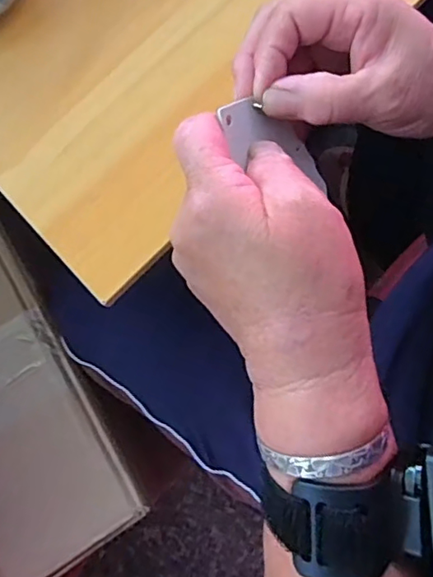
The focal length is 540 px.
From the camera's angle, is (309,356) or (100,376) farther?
(100,376)

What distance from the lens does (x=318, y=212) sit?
0.674 ft

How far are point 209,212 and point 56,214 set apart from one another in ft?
0.531

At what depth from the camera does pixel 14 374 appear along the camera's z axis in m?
0.474

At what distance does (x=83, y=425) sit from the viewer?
1.535 ft

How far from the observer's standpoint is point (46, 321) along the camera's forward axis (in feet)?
1.579

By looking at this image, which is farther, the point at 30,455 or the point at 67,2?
the point at 30,455

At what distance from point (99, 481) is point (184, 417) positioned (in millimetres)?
96

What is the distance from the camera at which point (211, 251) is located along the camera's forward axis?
0.216 meters

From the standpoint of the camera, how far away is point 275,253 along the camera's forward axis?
203mm

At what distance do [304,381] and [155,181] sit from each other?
0.175 m

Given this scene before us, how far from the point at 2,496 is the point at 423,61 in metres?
0.447

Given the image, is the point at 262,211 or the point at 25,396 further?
the point at 25,396

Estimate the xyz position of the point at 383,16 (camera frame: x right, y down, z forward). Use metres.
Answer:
(0.076, -0.124, 0.228)

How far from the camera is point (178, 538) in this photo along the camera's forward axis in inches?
32.28

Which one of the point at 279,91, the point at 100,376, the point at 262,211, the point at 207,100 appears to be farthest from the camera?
the point at 100,376

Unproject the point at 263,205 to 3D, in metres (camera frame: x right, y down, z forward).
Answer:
(0.018, -0.033, 0.210)

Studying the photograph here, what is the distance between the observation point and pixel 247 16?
0.337m

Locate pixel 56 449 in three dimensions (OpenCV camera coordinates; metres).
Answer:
(-0.129, 0.126, 0.471)

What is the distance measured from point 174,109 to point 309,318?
18.8cm

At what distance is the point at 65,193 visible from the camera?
339 mm

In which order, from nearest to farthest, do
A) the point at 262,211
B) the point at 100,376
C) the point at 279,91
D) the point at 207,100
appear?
the point at 262,211 < the point at 279,91 < the point at 207,100 < the point at 100,376

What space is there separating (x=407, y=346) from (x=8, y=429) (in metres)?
0.329
